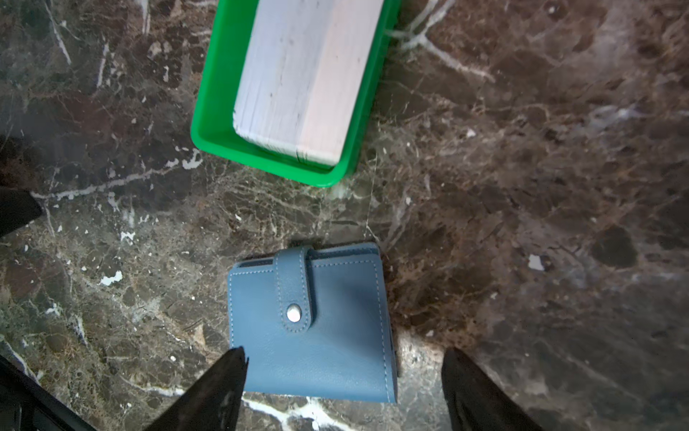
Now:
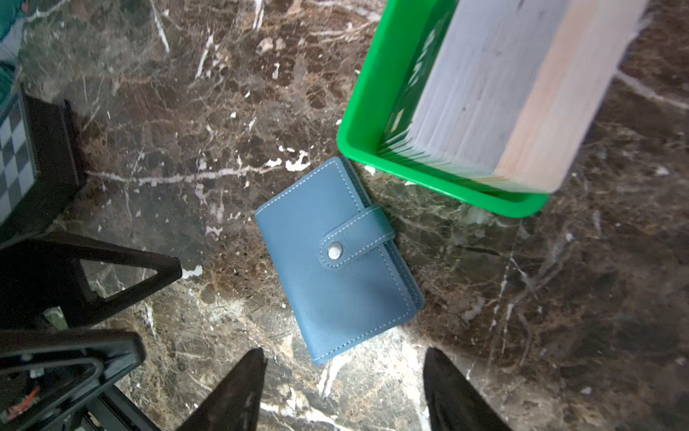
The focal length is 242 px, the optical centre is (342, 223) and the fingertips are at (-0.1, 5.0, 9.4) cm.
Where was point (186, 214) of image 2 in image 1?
[102, 223]
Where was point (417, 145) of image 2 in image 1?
[243, 132]
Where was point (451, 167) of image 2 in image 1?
[277, 149]
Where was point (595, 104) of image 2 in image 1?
[358, 78]
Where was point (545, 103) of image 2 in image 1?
[326, 83]
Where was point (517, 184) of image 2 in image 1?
[316, 158]
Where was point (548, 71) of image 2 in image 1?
[326, 55]
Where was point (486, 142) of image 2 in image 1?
[288, 123]
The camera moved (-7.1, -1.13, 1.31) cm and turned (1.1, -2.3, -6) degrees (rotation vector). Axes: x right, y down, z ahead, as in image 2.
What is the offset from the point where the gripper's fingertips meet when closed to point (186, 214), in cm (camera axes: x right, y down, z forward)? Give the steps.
Same point in image 1: (102, 223)
Lens distortion: small
With the camera's turn undone = (102, 223) rotated by (-1.1, 2.3, 6) degrees = (122, 204)
Parallax in x = 122 - 186 = -64 px
Pixels from centre = 122 - 342 = -220 px
Depth = (focal length * move right - pixels from centre * move ahead) / parallax = (242 * (-7.1) - (-220) * 1.31) / (-64) = (-1718.2 - (-288.2)) / (-64) = -1430 / (-64) = 22.3 cm
Right of the camera = (x - centre x) * depth / focal length = (186 - 342) * 22.3 / 242 = -14.4 cm
Down from the camera = (y - centre y) * depth / focal length = (214 - 223) * 22.3 / 242 = -0.8 cm
Offset = (right, down, depth) - fingertips = (-14.4, -0.8, 22.3) - (-0.1, 5.0, 9.4) = (-14.3, -5.8, 12.9) cm
Would closing now pinch that exact spot? no
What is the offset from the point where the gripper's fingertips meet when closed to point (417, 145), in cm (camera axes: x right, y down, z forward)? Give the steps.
Same point in image 1: (243, 132)
Lens distortion: small
With the camera's turn undone = (243, 132) rotated by (-1.1, 2.3, 6) degrees = (264, 129)
Parallax in x = 264 - 417 = -153 px
Pixels from centre = 264 - 342 = -78 px
Depth = (focal length * move right - pixels from centre * move ahead) / parallax = (242 * (-7.1) - (-78) * 1.31) / (-153) = (-1718.2 - (-102.18)) / (-153) = -1616.02 / (-153) = 10.6 cm
Right of the camera ≈ 3.3 cm
Down from the camera ≈ -3.2 cm
Offset = (right, down, depth) - fingertips = (3.3, -3.2, 10.6) - (-0.1, 5.0, 9.4) = (3.4, -8.2, 1.2) cm
Would closing now pinch that exact spot? no
